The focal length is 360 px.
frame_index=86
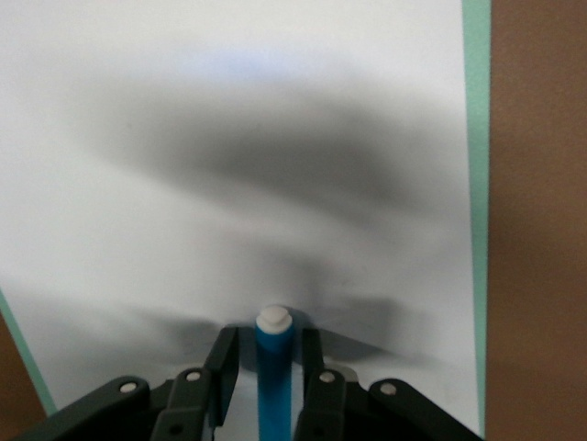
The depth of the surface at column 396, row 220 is 140 mm.
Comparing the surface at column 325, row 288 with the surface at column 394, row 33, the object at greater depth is the surface at column 325, row 288.
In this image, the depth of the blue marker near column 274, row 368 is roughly 150 mm.
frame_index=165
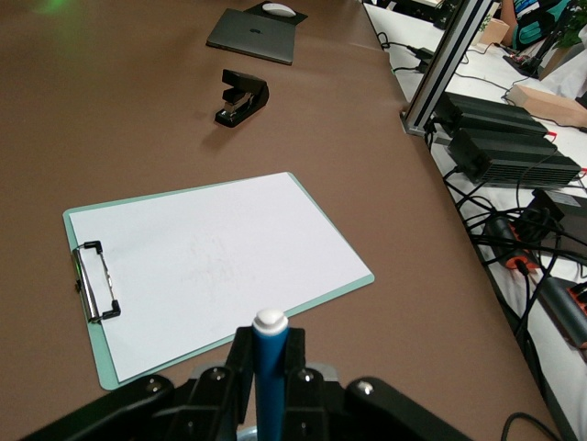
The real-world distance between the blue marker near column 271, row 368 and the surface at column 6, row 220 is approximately 384 mm.
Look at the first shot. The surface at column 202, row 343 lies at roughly 164 mm from the camera.
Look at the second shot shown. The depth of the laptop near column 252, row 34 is 940 mm.
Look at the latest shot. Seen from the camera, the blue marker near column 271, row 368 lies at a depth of 146 mm.
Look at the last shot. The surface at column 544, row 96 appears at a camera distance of 1085 mm.
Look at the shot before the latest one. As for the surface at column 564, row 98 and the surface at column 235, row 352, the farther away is the surface at column 235, row 352.
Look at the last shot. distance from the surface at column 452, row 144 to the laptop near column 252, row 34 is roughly 591 mm
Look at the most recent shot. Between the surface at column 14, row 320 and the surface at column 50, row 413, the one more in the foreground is the surface at column 50, row 413.
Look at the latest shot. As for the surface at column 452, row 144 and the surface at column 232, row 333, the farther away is the surface at column 452, row 144.
